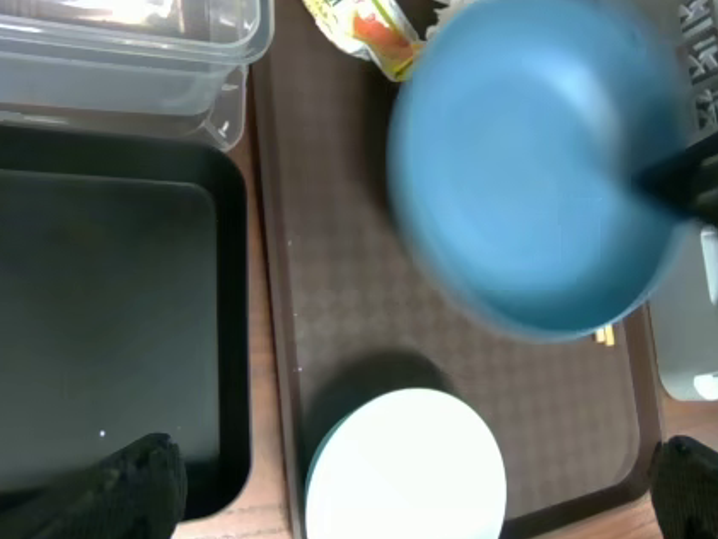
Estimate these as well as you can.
| range to the point at <198, 111> (inches) | 12.8 |
| depth of the point at <611, 517> (inches) | 15.8 |
| the point at <439, 456> z-depth (inches) | 13.2 |
| the point at <474, 447> distance from viewpoint (inches) | 12.8 |
| est. distance the point at <439, 456> to the point at <198, 111> (inches) | 9.7 |
| the point at <74, 283> distance from viewpoint (inches) | 11.7 |
| depth gap the point at <611, 113> vs the point at <23, 244> (inches) | 2.4 |
